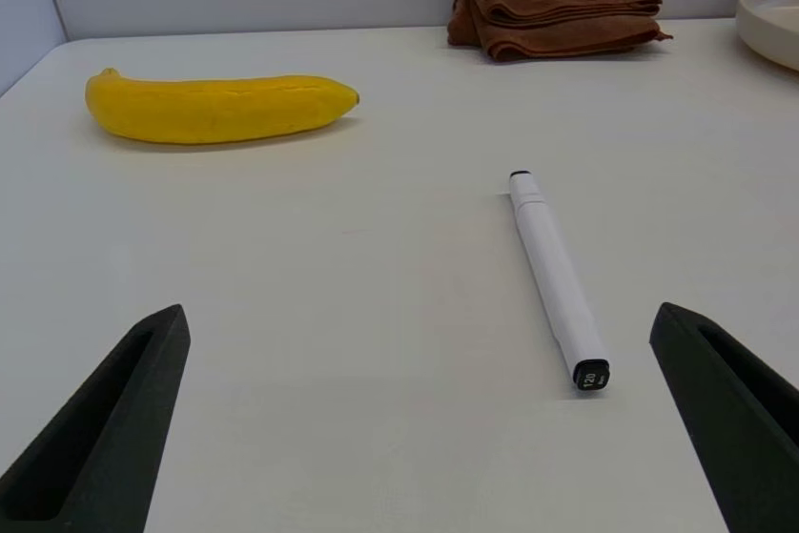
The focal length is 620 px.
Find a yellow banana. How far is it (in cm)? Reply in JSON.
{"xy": [247, 108], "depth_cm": 38.6}
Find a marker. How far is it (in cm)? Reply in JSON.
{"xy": [565, 303], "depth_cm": 25.5}
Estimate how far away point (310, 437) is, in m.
0.219
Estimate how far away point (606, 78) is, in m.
0.469
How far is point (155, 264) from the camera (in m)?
0.302
